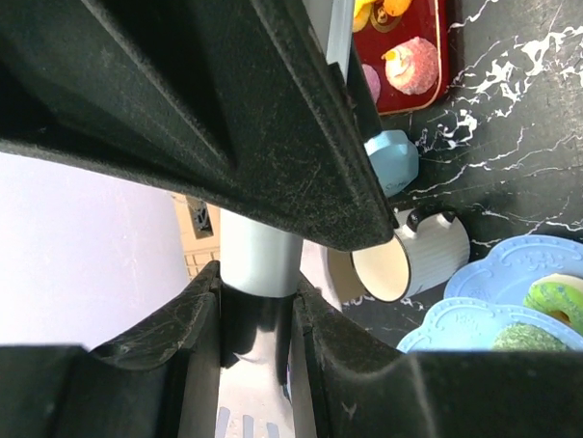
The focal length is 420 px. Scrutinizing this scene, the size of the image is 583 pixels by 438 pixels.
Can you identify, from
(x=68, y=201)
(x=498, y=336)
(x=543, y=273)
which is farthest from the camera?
(x=68, y=201)

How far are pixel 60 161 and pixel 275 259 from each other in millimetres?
53

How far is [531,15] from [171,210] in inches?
21.48

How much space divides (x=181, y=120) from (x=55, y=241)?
63.1 centimetres

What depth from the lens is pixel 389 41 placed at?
483mm

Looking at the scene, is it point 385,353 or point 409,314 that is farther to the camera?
point 409,314

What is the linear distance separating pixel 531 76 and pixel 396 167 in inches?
5.60

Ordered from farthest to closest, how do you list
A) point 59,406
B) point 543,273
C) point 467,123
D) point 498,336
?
1. point 467,123
2. point 543,273
3. point 498,336
4. point 59,406

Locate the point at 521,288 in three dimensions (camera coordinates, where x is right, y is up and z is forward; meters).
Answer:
(0.219, -0.067, 0.411)

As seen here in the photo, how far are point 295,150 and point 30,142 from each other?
0.049 metres

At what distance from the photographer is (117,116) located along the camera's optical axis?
7.5cm

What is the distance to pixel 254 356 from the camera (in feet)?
0.391

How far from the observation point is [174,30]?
6.6cm

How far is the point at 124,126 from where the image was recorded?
0.251ft

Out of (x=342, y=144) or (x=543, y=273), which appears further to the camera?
(x=543, y=273)

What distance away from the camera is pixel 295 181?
0.081 metres

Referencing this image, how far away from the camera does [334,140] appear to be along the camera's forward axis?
0.074 meters

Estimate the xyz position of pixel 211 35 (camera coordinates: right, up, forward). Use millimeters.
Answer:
(-13, 29, 65)

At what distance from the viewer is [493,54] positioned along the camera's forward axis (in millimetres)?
391

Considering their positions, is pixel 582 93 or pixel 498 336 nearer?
pixel 498 336

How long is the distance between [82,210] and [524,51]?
0.600 m

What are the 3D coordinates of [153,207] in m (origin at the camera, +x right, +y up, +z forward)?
(-0.230, 0.018, 0.680)

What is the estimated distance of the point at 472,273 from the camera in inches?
17.26
